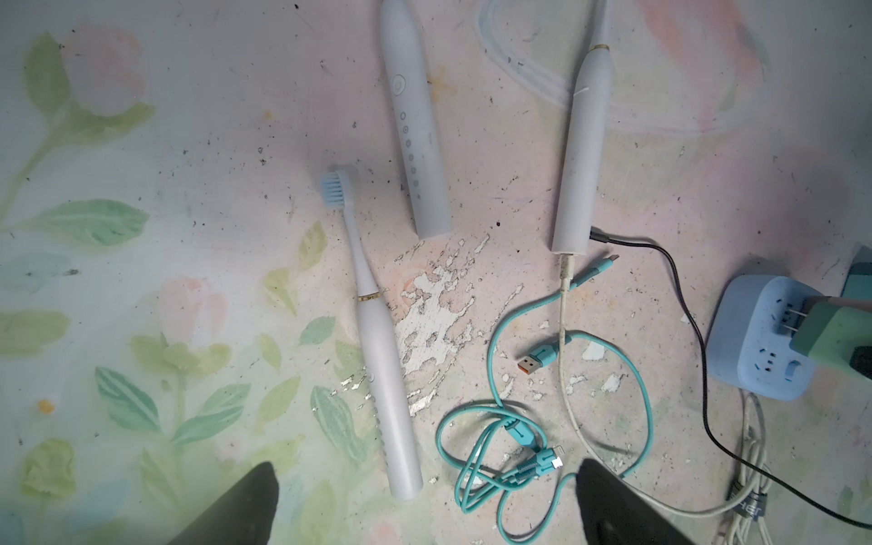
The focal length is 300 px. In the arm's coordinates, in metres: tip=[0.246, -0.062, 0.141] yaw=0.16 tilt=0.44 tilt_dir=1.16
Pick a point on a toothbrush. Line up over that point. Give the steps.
Toothbrush: pixel (382, 377)
Where the gripper would land: (385, 356)
Error right in the picture ≈ -0.002 m
Error up in the picture ≈ -0.013 m
Picture right, in the arm's axes = (cos(yaw), sin(yaw)) = (cos(0.16), sin(0.16)) = (0.987, 0.159)
Picture up, in the arm's axes = (-sin(yaw), cos(yaw)) = (-0.159, 0.987)
Move = error right * picture right + error up * picture up = -0.002 * (0.987, 0.159) + (-0.013) * (-0.159, 0.987) = (0.000, -0.013) m
New position = tip + move = (0.246, -0.062) + (0.000, -0.013) = (0.246, -0.075) m
Distance to move = sqrt(0.000^2 + (-0.013)^2) = 0.013 m
Already lined up (within 0.02 m)? 0.013 < 0.02, so yes
